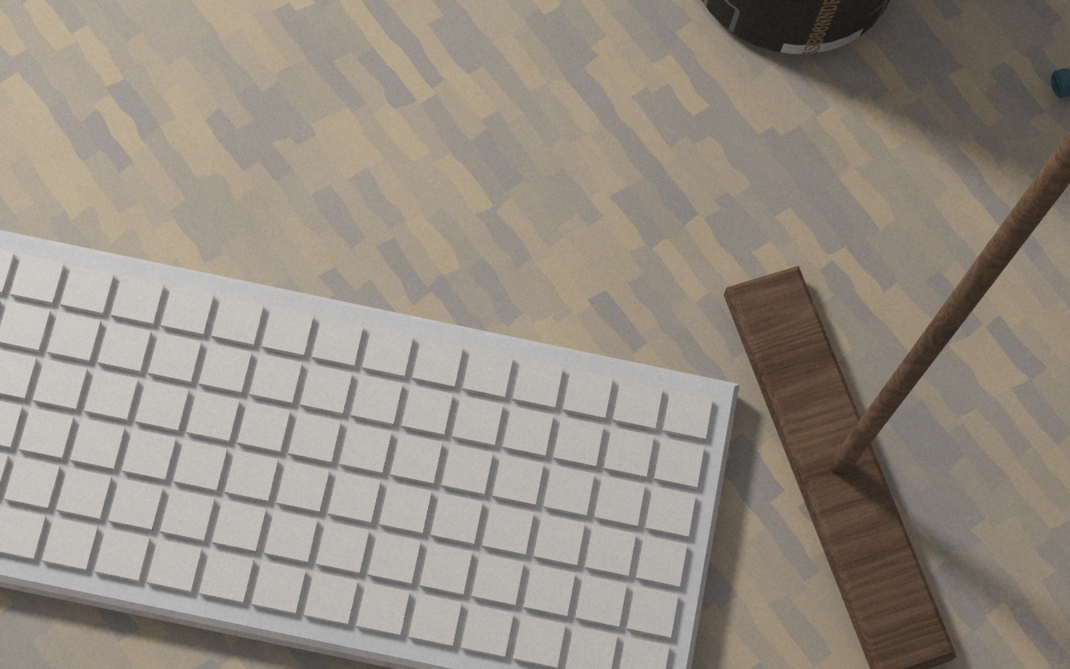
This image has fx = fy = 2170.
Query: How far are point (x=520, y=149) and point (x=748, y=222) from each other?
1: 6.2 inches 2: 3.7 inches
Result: 2
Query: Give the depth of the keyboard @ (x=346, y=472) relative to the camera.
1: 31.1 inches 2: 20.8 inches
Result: 1
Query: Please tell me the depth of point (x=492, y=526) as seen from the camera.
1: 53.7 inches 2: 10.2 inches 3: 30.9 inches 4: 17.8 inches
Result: 3
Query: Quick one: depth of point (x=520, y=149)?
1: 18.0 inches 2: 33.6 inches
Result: 2
